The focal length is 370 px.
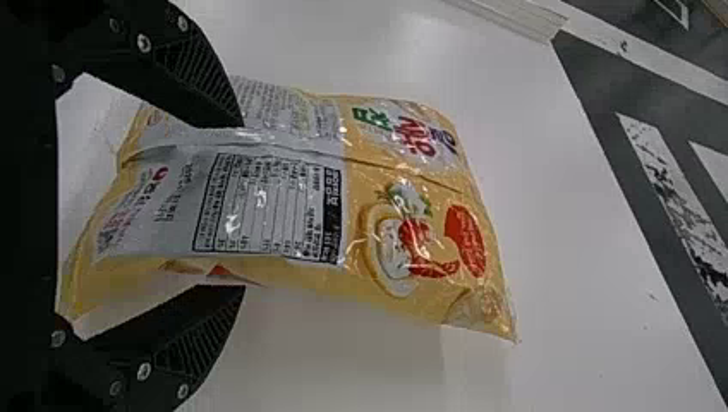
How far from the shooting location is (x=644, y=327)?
0.335 metres

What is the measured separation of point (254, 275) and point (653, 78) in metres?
3.916

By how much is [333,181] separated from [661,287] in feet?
1.224

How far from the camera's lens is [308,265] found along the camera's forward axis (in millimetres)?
171

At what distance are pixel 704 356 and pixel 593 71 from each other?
1.939 metres

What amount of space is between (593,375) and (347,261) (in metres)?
0.235

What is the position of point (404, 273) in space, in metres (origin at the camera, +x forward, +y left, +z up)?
(0.188, -0.017, -0.035)

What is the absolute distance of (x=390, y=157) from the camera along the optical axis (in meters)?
0.228

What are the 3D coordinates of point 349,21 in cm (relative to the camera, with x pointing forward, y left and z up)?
(41.3, 2.3, 20.4)

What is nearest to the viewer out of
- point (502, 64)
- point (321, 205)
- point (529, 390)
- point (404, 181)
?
point (321, 205)

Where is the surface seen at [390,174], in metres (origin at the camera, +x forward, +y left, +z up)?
(0.219, -0.012, 0.018)

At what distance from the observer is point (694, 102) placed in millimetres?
3137

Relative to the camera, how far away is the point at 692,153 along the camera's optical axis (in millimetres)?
2548

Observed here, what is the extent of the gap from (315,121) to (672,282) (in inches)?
81.85

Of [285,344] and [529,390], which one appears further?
[529,390]

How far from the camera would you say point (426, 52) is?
44.0 centimetres

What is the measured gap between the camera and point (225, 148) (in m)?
0.191

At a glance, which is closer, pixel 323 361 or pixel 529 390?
pixel 323 361

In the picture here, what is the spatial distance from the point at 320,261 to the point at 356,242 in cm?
2.2

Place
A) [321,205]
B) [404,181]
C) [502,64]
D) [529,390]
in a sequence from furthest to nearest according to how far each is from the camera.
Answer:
[502,64] → [529,390] → [404,181] → [321,205]

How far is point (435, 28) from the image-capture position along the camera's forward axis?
1.567ft

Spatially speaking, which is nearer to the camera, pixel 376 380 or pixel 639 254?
pixel 376 380

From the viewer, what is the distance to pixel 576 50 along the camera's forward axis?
271.6cm
